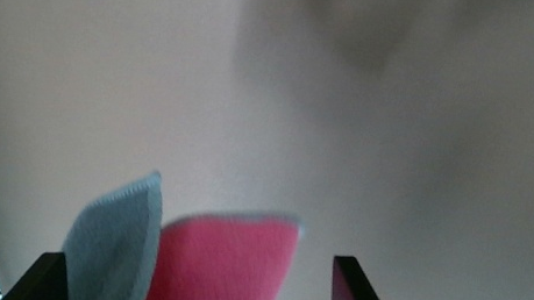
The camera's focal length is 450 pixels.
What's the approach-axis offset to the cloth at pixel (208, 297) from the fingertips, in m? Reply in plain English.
Moving straight along its axis, the tool tip reaches the level of the cloth at pixel (208, 297) after 0.007 meters.
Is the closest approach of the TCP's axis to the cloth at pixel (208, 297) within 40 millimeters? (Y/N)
Y
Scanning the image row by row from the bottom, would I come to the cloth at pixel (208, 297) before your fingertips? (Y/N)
Y.
